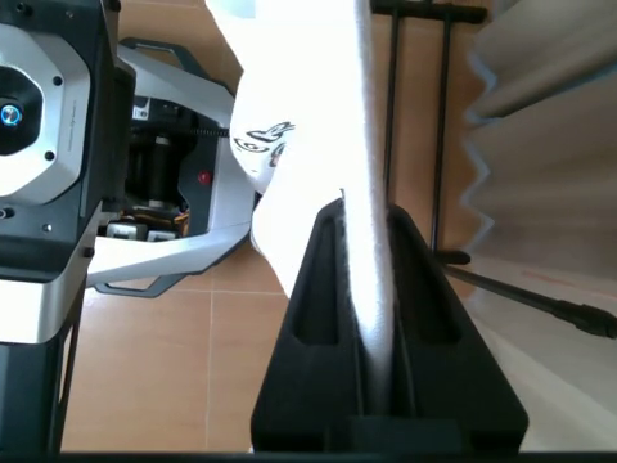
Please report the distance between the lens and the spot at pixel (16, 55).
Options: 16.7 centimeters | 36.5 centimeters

36.5 centimeters

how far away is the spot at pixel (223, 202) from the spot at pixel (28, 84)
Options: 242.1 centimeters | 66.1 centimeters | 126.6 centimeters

66.1 centimeters

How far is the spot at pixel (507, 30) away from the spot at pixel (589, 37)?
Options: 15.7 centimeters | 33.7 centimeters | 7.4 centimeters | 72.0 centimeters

33.7 centimeters

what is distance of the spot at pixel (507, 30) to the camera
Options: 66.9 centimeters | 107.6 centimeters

107.6 centimeters

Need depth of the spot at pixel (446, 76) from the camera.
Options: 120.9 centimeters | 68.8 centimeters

120.9 centimeters

